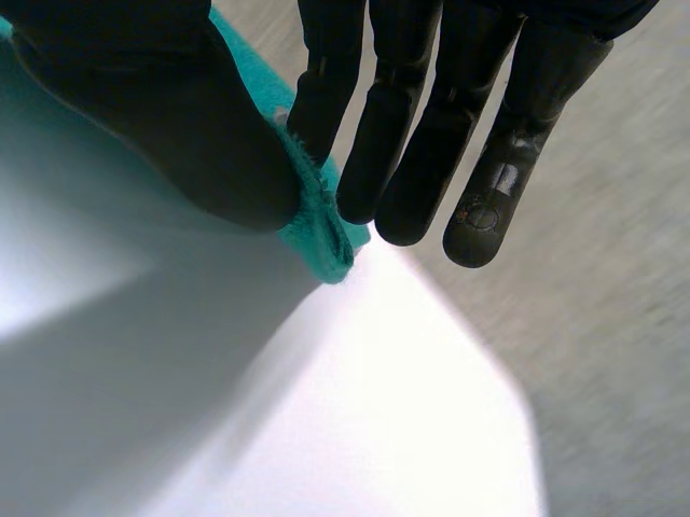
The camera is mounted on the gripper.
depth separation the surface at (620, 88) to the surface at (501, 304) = 112 millimetres
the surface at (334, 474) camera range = 250 millimetres
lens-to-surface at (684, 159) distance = 485 millimetres
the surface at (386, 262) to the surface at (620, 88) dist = 339 millimetres
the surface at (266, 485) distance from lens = 213 millimetres
